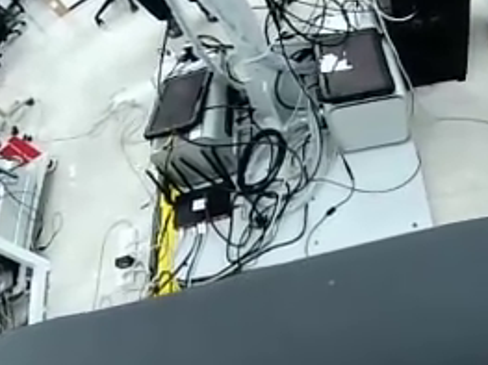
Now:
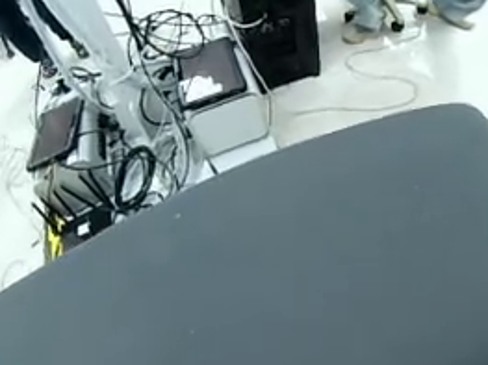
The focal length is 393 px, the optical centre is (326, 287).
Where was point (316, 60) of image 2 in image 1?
[463, 64]
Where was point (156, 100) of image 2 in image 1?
[292, 84]
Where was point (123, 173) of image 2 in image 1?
[248, 153]
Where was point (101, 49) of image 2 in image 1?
[235, 23]
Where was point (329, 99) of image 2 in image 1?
[473, 108]
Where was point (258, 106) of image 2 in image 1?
[404, 109]
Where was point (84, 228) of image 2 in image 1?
[200, 204]
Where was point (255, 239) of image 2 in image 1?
[418, 334]
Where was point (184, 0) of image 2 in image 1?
out of view
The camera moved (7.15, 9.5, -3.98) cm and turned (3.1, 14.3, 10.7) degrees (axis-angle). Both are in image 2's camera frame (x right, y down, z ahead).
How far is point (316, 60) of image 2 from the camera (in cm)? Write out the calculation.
Same point in image 1: (463, 64)
Lens distortion: too large to triangulate
Depth ≈ 133.8 cm
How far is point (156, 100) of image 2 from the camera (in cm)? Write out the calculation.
Same point in image 1: (292, 84)
Lens distortion: too large to triangulate
Depth ≈ 108.4 cm
